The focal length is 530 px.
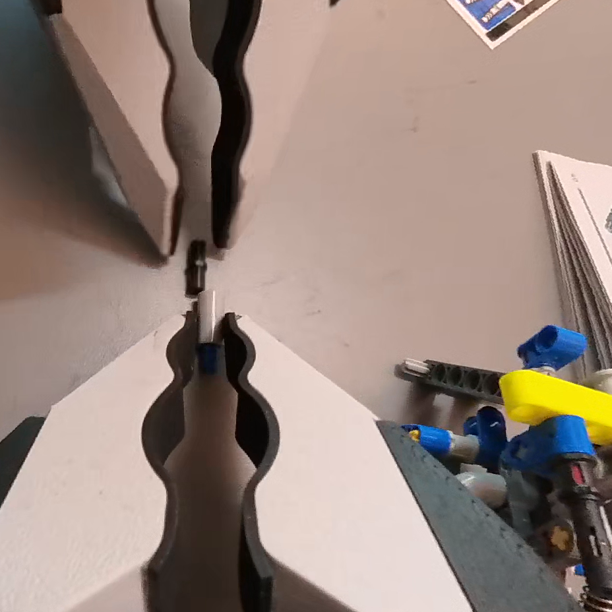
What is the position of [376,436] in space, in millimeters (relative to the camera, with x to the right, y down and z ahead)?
(11, 23, 92)

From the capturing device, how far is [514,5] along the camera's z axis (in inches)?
10.61

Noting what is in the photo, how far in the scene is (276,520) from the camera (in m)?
0.073

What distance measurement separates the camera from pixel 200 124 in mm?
181

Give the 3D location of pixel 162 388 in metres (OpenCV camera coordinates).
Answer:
(-0.028, 0.016, 0.097)

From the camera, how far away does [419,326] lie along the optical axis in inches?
7.30

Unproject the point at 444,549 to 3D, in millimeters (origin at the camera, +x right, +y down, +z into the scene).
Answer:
(18, 33, 73)

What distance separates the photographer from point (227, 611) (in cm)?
12.7

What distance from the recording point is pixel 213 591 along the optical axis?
128mm

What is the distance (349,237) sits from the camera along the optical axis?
18.8 cm

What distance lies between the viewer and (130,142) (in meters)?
0.128

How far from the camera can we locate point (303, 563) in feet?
0.220
